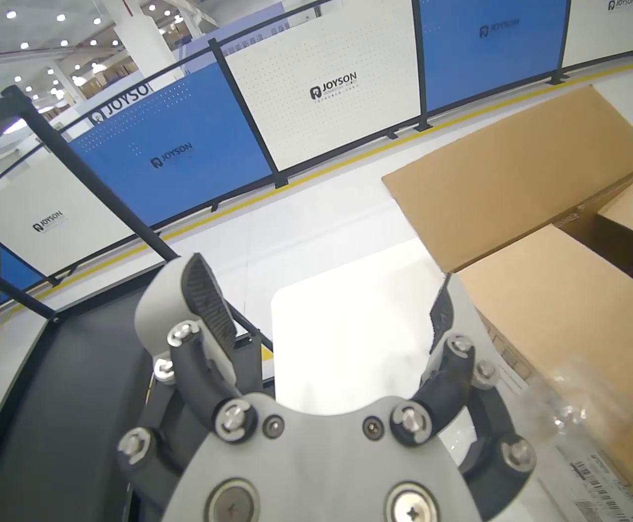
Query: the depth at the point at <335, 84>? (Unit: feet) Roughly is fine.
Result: approximately 6 feet
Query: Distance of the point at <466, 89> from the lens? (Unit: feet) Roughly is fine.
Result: approximately 7 feet
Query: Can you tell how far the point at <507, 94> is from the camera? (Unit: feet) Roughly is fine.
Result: approximately 7 feet
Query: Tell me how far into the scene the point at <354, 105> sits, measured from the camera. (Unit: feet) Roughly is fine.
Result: approximately 7 feet
